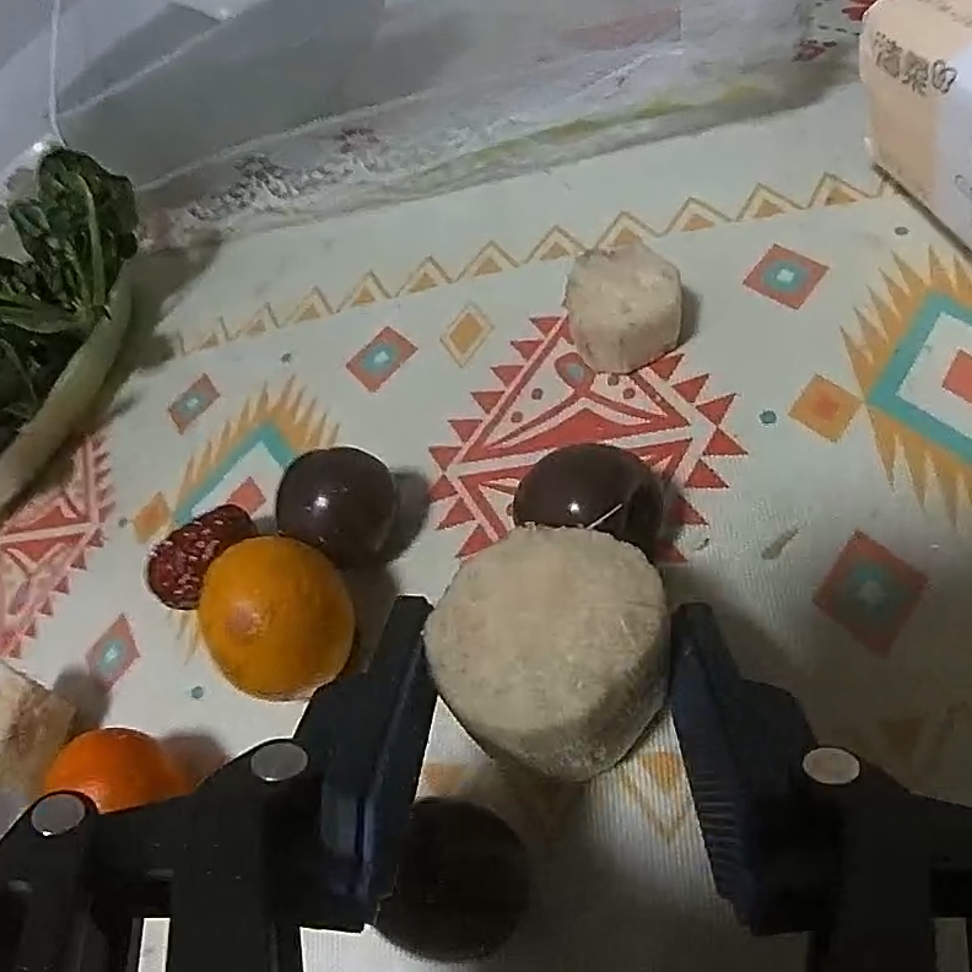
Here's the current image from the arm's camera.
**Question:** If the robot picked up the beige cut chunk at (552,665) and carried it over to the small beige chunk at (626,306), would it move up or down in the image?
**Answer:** Up.

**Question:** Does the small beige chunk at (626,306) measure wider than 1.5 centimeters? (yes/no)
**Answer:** Yes.

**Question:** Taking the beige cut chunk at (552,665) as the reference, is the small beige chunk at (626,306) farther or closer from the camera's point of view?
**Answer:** Farther.

